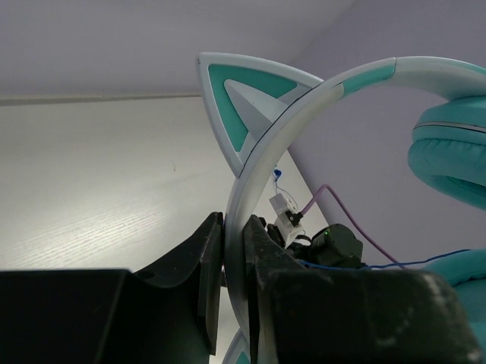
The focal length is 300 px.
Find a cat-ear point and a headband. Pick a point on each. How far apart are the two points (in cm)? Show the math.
Cat-ear point: pixel (235, 99), depth ≈ 11.9 cm
Headband: pixel (236, 250), depth ≈ 12.5 cm
Offset in the image plane ≈ 6.2 cm
Depth offset = 12.5 - 11.9 = 0.6 cm
Straight-line distance = √(offset in the image plane² + depth offset²) = √(6.2² + 0.6²) = 6.2 cm
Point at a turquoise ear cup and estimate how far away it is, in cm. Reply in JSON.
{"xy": [452, 151], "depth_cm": 12.9}
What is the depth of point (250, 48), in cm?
75.2
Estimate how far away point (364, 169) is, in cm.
87.5
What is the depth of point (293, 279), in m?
0.033
